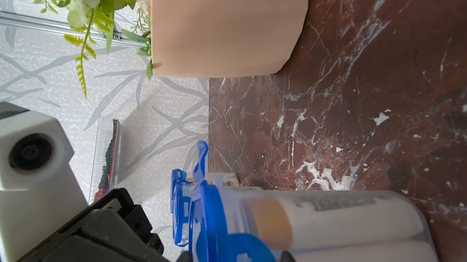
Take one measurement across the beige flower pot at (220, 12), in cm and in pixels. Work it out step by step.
Actual size: about 18.2 cm
Edge pixels: (151, 12), (306, 12)
Size in pixels = 306 - 151 = 155 px
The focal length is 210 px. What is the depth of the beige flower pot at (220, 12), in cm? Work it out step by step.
Distance from the camera = focal length * actual size / size in pixels = 210 * 18.2 / 155 = 24.7 cm
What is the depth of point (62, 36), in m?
0.78
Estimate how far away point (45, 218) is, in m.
0.14
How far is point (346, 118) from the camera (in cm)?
20.8
